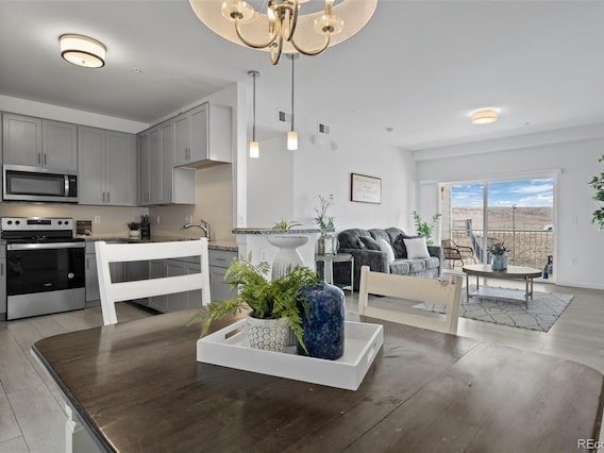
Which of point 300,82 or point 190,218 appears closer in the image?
point 300,82

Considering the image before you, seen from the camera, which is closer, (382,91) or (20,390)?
(20,390)

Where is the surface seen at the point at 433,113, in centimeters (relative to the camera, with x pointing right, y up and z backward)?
(188, 162, -509)

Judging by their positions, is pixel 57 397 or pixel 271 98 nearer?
pixel 57 397

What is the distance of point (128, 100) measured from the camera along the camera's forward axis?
438cm

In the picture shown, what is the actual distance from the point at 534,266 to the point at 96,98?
298 inches

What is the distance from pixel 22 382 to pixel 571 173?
24.9 ft

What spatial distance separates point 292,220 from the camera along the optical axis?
531 centimetres

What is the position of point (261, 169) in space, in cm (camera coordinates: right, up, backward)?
(-67, 93, -588)

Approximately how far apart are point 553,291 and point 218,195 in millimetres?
5188

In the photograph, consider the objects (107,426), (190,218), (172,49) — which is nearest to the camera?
(107,426)

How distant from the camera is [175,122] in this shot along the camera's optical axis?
14.5 feet

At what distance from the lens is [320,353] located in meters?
0.85

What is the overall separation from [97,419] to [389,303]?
430 centimetres

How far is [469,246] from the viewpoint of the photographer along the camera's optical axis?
7.38 m

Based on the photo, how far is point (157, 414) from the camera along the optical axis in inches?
26.5

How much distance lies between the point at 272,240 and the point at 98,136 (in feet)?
16.0

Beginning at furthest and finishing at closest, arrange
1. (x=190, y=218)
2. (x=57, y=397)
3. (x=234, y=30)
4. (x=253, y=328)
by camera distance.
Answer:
(x=190, y=218)
(x=57, y=397)
(x=234, y=30)
(x=253, y=328)

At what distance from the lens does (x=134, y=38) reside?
9.71 ft

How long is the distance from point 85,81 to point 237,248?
246 cm

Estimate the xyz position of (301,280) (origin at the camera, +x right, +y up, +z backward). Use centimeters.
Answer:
(0, -13, -89)

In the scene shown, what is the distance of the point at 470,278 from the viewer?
7.05 metres

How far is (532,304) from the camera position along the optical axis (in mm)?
4522
